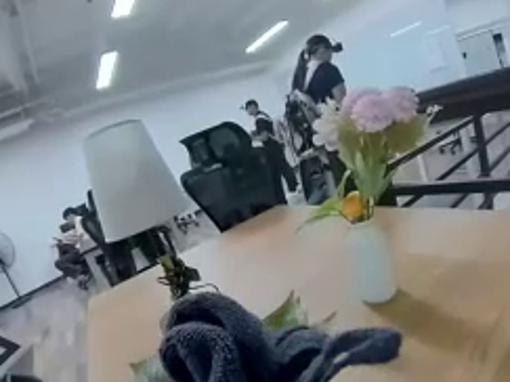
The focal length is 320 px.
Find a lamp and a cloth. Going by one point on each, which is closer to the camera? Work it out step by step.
Lamp: pixel (137, 192), depth ≈ 46.4 cm
Cloth: pixel (210, 349), depth ≈ 7.8 cm
Comparison: 7.8 < 46.4
Answer: cloth
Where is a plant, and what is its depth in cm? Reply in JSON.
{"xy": [378, 124], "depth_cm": 32.7}
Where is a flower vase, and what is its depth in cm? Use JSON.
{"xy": [370, 252], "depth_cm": 42.0}
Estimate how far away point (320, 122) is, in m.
0.418
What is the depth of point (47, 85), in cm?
439.4
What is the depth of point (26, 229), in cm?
464.6
